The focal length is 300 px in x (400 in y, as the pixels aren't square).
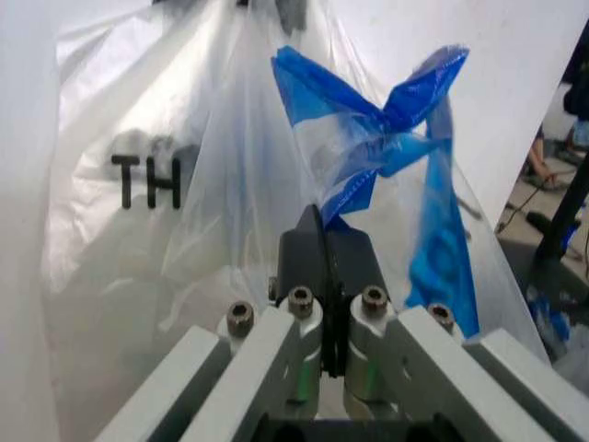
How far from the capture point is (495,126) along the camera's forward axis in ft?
1.464

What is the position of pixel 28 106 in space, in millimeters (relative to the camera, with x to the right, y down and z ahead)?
(-192, -64, 215)

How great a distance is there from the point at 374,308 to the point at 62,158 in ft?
0.776

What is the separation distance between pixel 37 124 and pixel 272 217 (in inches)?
7.27

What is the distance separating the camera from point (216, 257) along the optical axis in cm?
25.4

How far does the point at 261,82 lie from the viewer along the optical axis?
23.7 cm

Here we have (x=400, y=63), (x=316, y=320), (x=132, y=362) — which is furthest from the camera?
(x=400, y=63)

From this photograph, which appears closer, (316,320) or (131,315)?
(316,320)

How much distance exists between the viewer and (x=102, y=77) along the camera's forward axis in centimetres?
21.2

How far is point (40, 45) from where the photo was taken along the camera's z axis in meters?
0.206

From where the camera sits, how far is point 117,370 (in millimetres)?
253

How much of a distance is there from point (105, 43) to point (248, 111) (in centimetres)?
10.7

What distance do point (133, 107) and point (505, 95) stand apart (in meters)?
0.482

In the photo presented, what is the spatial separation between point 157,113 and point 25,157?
10.6 cm

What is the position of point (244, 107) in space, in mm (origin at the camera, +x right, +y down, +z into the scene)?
(-38, -69, 237)

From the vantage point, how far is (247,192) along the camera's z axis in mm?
250

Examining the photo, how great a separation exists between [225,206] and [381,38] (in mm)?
213

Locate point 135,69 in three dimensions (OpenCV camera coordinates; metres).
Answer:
(-0.114, -0.084, 0.215)

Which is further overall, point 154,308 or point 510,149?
point 510,149

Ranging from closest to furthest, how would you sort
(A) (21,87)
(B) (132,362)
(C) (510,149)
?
(A) (21,87) → (B) (132,362) → (C) (510,149)

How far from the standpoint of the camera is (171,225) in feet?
0.774

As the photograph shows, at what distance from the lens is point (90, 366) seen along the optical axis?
0.248 m
